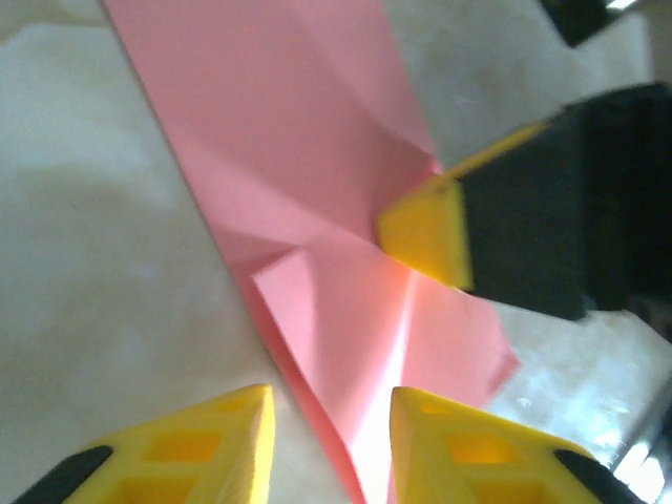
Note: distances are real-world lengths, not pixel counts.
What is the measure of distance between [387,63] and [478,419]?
0.135 meters

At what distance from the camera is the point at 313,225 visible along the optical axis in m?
0.141

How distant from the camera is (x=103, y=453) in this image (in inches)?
2.49

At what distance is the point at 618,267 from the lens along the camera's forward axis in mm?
116

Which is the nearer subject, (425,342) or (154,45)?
(154,45)

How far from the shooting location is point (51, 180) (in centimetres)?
10.4

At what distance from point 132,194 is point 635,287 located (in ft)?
0.479

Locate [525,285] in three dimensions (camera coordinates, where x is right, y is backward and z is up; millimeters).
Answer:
(57, -119, -9)

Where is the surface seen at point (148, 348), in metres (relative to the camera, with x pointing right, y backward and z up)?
(-0.050, -0.114, -0.026)

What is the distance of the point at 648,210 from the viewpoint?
11.2cm

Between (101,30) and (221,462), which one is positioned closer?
(221,462)

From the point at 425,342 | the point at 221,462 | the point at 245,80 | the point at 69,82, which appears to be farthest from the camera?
the point at 425,342

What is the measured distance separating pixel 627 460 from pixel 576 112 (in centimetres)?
23.6

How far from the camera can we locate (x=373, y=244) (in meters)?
0.154

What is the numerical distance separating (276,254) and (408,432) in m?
0.075

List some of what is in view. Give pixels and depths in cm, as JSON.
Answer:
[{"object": "paper", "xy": [294, 137], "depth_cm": 13.9}]

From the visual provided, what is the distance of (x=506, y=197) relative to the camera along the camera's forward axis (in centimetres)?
11.5

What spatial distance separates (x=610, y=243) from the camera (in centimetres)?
11.5
